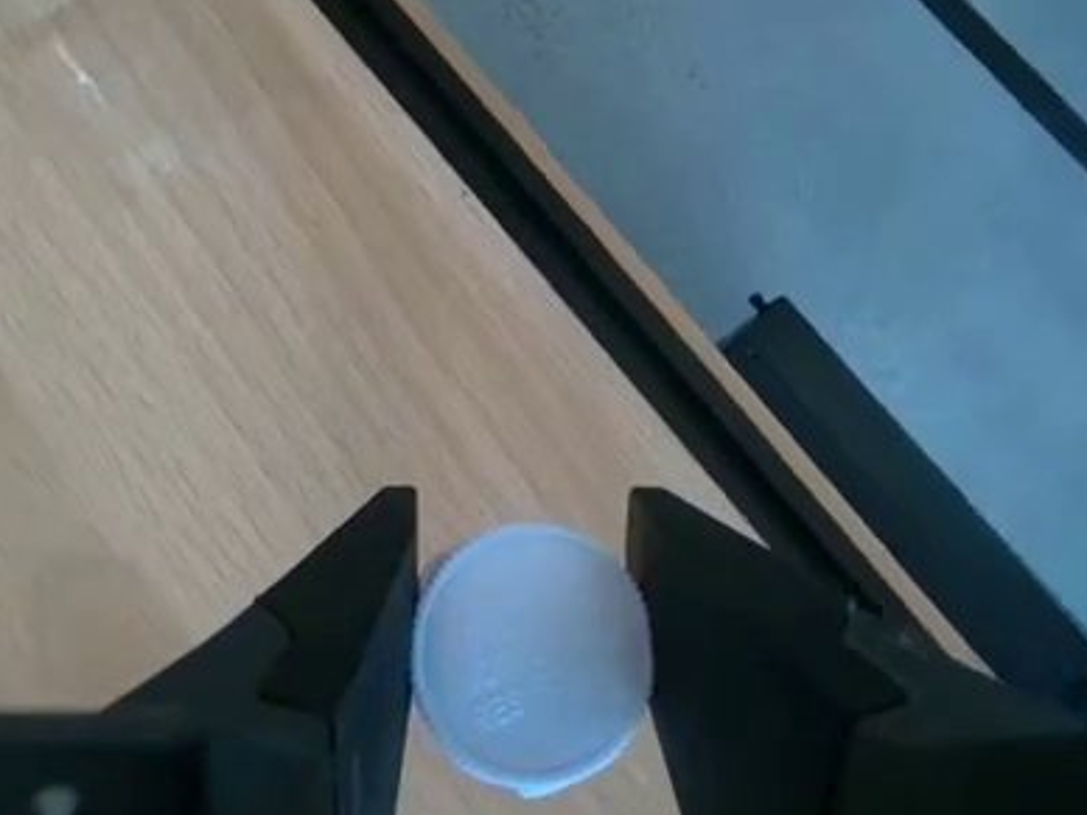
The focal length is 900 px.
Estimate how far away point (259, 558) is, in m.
0.151
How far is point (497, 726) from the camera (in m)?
0.089
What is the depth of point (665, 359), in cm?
18.6
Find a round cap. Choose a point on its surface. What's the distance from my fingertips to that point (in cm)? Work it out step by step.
Where the fingertips would meet: pixel (517, 541), depth ≈ 10.9 cm
Round cap: pixel (530, 653), depth ≈ 9.0 cm
Ahead = object depth − fingertip depth = 9.0 − 10.9 = -1.9 cm
Right of the fingertips ≈ 0.0 cm
Down from the fingertips ≈ 0.8 cm
Total distance = √(ahead² + right² + down²) = √((-1.9)² + 0.0² + 0.8²) = 2.1 cm
